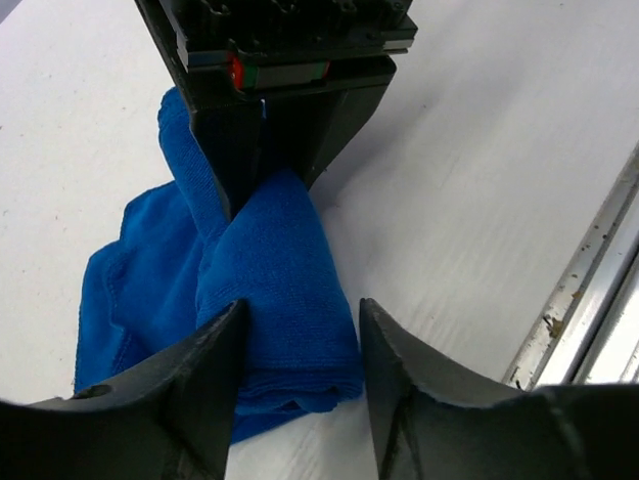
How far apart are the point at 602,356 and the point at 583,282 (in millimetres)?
29

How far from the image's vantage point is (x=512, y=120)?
0.638ft

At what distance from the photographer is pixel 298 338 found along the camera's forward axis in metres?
0.139

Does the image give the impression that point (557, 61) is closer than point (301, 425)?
No

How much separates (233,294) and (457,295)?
94 millimetres

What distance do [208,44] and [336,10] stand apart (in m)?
0.042

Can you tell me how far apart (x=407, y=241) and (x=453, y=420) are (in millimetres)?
145

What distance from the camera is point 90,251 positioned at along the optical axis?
27.3cm

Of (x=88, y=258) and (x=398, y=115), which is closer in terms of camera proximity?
(x=398, y=115)

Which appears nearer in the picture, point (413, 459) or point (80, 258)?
point (413, 459)

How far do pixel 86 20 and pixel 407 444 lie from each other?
0.525 metres

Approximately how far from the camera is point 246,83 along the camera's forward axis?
0.116 m

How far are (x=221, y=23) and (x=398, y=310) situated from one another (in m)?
0.130

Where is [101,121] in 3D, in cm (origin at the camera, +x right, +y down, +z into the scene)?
(-18.4, -10.0, 33.7)

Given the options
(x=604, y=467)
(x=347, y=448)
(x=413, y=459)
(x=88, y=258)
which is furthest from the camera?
(x=88, y=258)

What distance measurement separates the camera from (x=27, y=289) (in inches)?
11.10

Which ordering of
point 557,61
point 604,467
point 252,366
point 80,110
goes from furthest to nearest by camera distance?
point 80,110 > point 557,61 > point 252,366 > point 604,467

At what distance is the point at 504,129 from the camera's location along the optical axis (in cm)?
19.4

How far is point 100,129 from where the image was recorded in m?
0.332

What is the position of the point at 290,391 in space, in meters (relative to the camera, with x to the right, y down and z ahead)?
(-0.010, 0.053, 0.139)

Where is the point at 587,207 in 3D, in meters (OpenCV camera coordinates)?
(0.113, -0.014, 0.165)

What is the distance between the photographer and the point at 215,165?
5.55 inches

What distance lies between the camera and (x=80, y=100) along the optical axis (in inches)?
14.35
